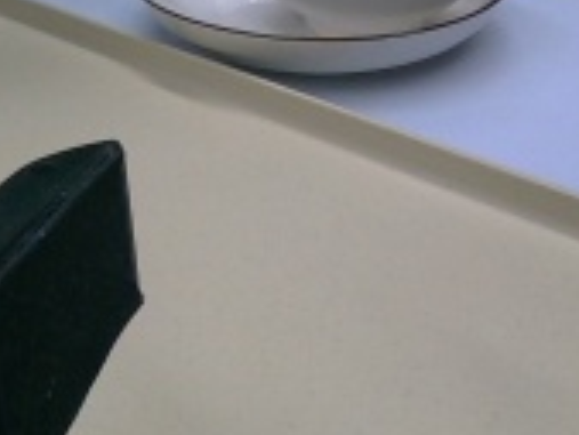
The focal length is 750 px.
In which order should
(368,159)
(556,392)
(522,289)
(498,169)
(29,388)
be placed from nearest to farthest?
(29,388)
(556,392)
(522,289)
(498,169)
(368,159)

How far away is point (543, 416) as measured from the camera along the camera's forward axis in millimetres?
176

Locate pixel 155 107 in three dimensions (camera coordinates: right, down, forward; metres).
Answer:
(-0.052, -0.044, 0.302)

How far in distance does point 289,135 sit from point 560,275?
0.12m

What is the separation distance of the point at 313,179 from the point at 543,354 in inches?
3.96

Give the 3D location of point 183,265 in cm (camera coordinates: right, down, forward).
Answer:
(-3.0, 1.4, 22.7)

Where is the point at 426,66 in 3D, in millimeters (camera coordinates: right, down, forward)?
(62, -68, 326)

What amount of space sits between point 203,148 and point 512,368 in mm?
140

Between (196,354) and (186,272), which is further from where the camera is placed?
(186,272)

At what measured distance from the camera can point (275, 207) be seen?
0.808ft

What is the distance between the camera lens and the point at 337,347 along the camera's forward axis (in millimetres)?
198

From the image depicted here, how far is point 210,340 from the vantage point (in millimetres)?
203

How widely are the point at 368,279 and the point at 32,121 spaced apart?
0.16 m

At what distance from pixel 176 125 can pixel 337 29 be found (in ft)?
0.27

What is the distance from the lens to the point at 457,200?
9.56 inches

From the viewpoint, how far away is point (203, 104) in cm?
30.3

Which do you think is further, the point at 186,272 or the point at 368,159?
the point at 368,159

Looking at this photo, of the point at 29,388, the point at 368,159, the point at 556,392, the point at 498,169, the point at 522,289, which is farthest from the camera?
the point at 368,159

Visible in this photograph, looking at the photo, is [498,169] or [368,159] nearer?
[498,169]

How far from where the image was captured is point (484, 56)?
0.33 metres

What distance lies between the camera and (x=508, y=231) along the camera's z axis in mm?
229

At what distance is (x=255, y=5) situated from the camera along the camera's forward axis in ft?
1.24

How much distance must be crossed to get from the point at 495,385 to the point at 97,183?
12.9cm
